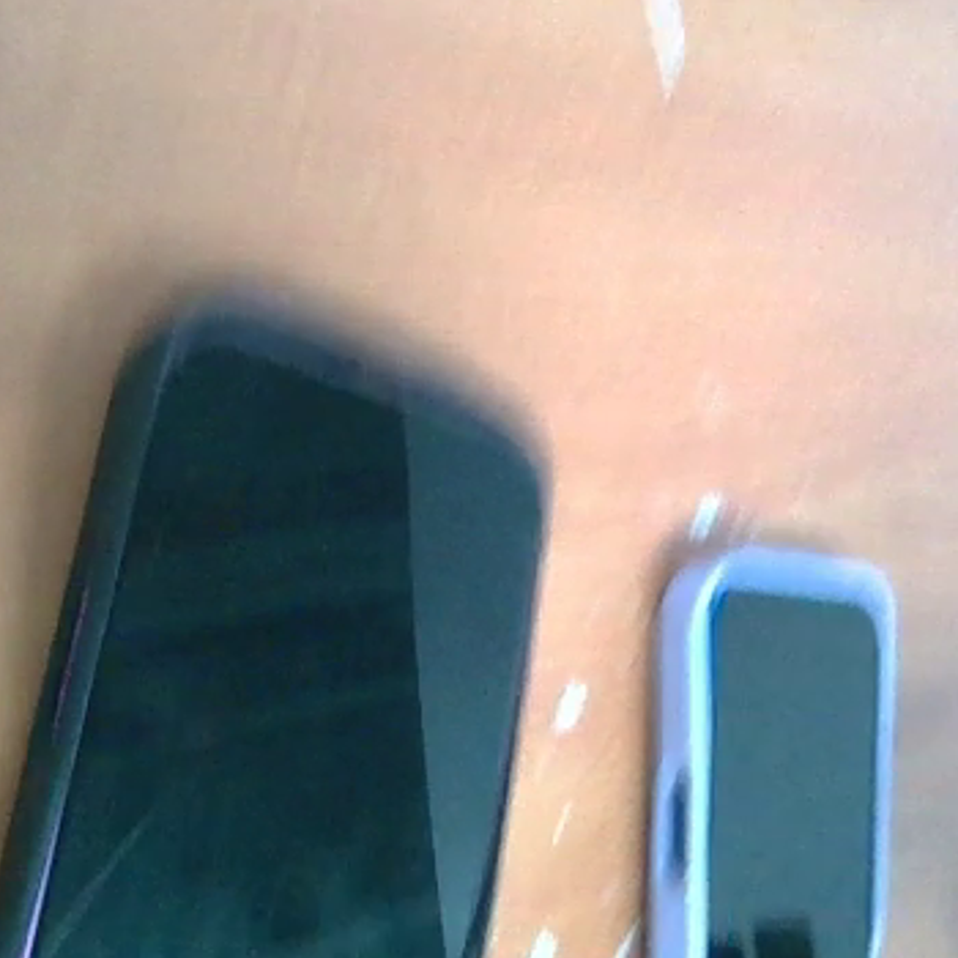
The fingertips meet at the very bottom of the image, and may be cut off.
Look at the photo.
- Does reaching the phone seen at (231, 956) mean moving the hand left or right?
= left
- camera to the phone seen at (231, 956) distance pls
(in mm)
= 144
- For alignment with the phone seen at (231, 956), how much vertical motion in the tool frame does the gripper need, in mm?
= down by 38
